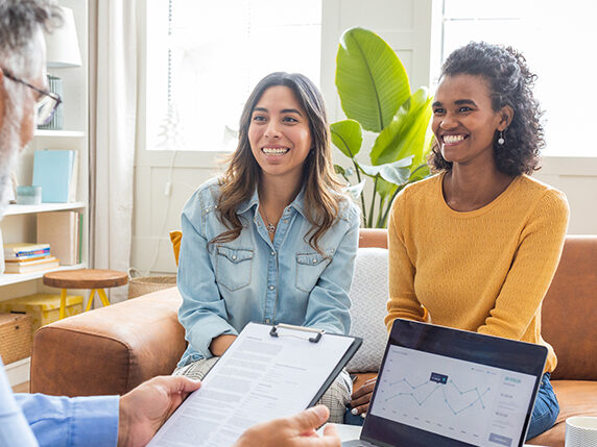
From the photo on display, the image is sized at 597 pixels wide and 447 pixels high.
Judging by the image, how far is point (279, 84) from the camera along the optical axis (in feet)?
6.65

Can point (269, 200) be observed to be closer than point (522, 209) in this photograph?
No

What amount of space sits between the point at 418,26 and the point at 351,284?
6.68 feet

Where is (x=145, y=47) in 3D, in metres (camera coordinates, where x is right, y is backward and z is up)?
(-0.83, -4.12, 0.96)

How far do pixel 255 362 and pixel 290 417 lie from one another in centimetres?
31

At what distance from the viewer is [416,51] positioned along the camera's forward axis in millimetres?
3746

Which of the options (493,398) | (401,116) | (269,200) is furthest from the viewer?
(401,116)

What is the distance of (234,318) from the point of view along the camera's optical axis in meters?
1.98

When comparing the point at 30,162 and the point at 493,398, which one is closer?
the point at 493,398

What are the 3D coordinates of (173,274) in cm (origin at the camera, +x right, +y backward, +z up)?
(-69, -416, -28)

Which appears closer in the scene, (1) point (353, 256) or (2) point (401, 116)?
(1) point (353, 256)

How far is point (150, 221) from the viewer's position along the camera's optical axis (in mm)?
4217

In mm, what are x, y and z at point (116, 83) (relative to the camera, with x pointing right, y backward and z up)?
(-961, -3979, 738)

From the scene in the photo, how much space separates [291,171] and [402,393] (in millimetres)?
917

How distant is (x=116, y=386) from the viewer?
1.85m

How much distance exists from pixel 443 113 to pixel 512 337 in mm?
530

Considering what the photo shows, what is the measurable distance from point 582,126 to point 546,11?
584 mm

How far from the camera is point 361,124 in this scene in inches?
132

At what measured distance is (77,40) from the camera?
376 centimetres

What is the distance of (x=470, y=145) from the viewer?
1.76m

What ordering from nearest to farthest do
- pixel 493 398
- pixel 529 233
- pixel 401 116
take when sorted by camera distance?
pixel 493 398, pixel 529 233, pixel 401 116

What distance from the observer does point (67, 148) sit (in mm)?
3904

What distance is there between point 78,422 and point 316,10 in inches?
132
